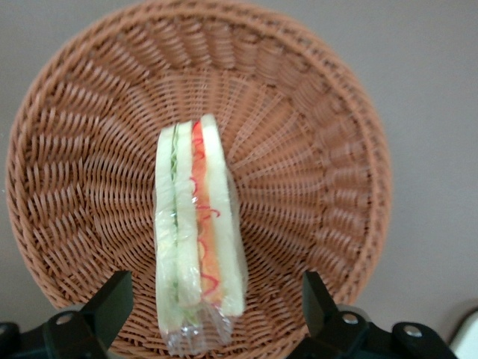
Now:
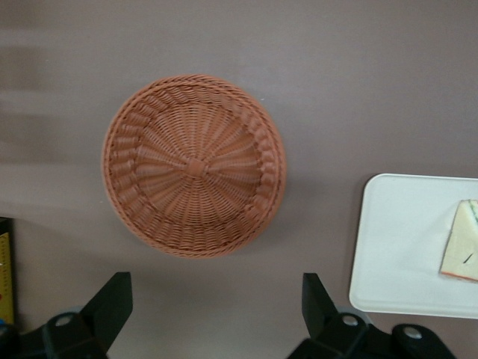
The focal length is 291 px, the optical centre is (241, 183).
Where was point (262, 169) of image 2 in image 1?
[319, 238]
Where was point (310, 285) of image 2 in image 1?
on the gripper
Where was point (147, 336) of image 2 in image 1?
out of view
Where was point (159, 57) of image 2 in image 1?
out of view
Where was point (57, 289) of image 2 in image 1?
out of view
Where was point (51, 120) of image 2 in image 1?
out of view
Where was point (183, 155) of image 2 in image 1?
hidden
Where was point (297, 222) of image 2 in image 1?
hidden
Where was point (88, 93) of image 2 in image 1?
out of view
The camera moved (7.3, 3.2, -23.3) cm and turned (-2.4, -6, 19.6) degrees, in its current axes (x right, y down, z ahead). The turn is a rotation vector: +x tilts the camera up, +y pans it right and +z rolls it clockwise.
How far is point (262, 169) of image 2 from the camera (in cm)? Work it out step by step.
In image 1: (319, 238)
Lens distortion: small
With the camera's turn undone = (319, 238) rotated by (2.4, 6, -19.6) degrees = (364, 192)
Parallax in x = 364 − 262 = 102 px
Pixels from centre = 364 − 241 = 123 px
Depth = (focal length × move right − pixels from centre × move ahead) / parallax = (291 × 7.3 − 123 × (-23.3)) / 102 = (2124.3 − (-2865.9)) / 102 = 4990.2 / 102 = 48.9 cm
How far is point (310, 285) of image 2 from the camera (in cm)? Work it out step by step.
In image 1: it moves with the camera, so can't triangulate
Estimated depth ≈ 13.0 cm
